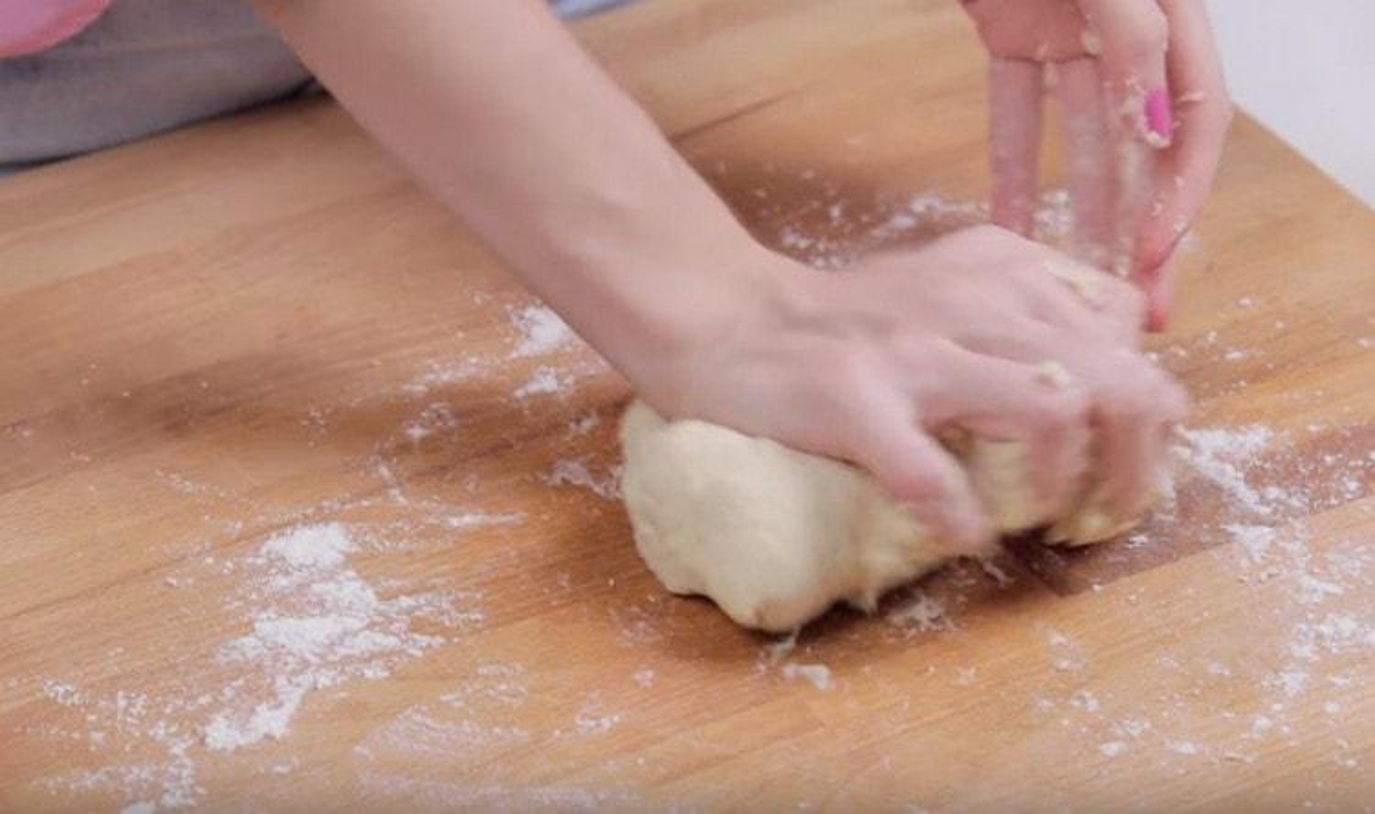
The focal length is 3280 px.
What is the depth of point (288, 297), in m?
1.265
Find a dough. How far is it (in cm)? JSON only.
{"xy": [802, 519], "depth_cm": 107.9}
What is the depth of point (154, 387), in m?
1.223
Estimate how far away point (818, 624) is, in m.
1.106
